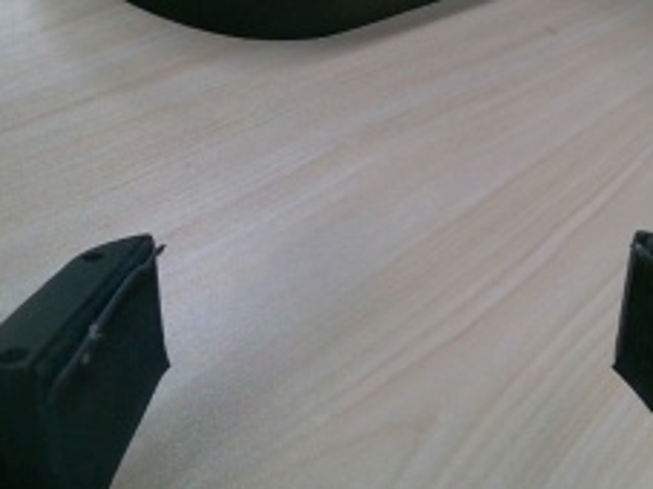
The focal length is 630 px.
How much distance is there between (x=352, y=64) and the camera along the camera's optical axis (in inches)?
8.26

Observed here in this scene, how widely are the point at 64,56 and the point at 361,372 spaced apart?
0.391 feet

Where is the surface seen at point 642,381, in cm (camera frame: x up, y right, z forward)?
(-2.0, 4.7, 9.2)

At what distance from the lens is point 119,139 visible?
0.548 feet

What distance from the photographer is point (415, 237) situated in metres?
0.184

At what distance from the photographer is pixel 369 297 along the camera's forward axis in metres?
0.169

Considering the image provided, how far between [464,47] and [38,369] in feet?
0.679

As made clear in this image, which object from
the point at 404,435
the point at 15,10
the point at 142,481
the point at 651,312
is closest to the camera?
the point at 651,312

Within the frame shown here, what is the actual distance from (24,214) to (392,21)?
14.5 cm

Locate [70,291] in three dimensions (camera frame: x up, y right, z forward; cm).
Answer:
(-0.6, -3.3, 8.0)

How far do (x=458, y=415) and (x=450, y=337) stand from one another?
0.069 feet

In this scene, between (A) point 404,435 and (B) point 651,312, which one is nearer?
(B) point 651,312

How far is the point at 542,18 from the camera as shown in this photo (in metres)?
0.262

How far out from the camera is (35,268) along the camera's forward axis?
14.4cm

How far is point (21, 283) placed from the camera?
0.463 feet

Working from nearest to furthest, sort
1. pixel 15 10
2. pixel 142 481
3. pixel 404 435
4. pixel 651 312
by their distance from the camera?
pixel 651 312 < pixel 142 481 < pixel 404 435 < pixel 15 10

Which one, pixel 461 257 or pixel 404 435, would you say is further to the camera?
pixel 461 257

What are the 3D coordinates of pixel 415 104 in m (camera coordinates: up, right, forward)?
(0.047, 0.030, 0.211)

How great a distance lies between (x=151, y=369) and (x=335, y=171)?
0.334ft

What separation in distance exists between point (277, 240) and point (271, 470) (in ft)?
0.192

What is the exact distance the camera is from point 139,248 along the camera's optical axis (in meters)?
0.095

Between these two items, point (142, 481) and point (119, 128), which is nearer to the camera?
point (142, 481)

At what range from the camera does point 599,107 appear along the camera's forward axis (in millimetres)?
245
